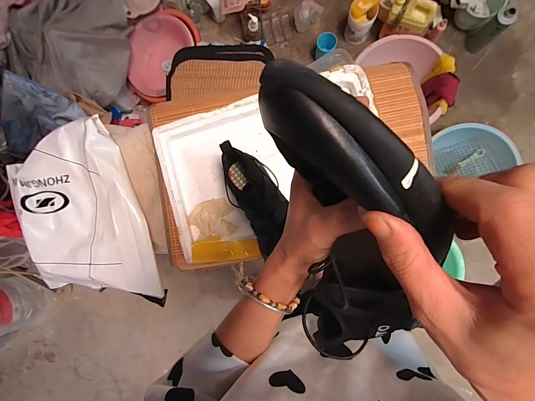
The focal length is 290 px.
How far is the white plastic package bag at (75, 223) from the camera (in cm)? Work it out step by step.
Edges: (92, 116), (162, 306)
Actual span ≈ 45.7 cm
Span in pixels = √((162 - 92)² + (306 - 116)²) = 202 px
Depth = focal length · actual span / span in pixels = 290 · 45.7 / 202 = 65.6 cm
